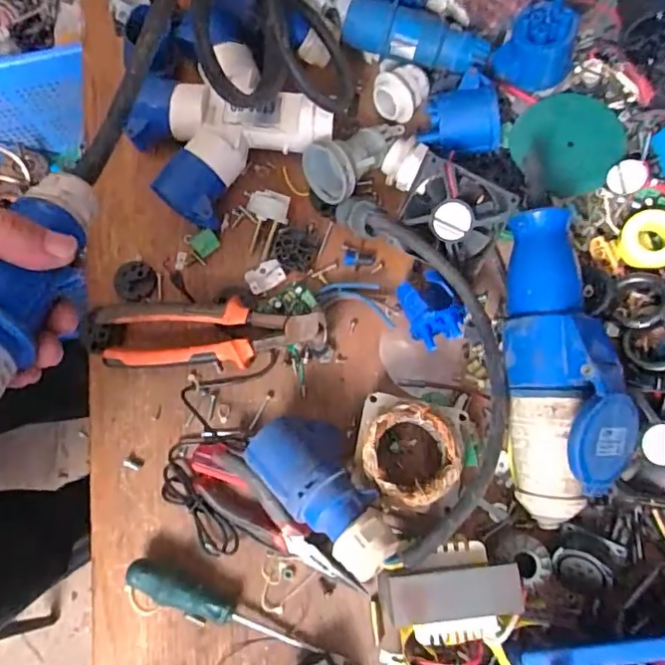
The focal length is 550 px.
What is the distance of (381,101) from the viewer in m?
0.498

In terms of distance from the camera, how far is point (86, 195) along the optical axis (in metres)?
0.277

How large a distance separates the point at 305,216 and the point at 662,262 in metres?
0.300

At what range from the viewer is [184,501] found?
17.85 inches

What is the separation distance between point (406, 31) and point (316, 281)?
0.764 ft

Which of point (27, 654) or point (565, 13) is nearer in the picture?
point (565, 13)

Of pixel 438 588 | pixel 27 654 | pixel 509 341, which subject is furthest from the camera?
pixel 27 654

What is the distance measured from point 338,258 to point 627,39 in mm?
301

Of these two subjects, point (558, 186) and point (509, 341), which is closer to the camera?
point (509, 341)

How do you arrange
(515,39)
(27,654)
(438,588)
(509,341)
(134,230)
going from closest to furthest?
(438,588), (509,341), (515,39), (134,230), (27,654)

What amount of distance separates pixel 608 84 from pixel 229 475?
1.542 ft

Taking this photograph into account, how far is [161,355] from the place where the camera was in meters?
0.464

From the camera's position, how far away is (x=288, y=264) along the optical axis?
0.484 m

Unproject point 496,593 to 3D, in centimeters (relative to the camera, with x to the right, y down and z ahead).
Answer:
(10.7, 17.0, 36.2)

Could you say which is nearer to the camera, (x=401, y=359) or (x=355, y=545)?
(x=355, y=545)

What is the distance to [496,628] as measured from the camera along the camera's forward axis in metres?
0.371

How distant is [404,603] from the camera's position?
1.179 ft

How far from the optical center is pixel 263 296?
486 millimetres

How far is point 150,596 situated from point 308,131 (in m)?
0.398

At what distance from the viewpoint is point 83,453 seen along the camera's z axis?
117.3cm

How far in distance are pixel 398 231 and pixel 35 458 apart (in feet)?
3.486

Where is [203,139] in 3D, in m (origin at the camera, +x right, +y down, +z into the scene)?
(-0.110, -0.165, 0.475)

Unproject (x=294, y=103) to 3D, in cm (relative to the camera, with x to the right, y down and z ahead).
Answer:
(-3.3, -20.0, 48.3)
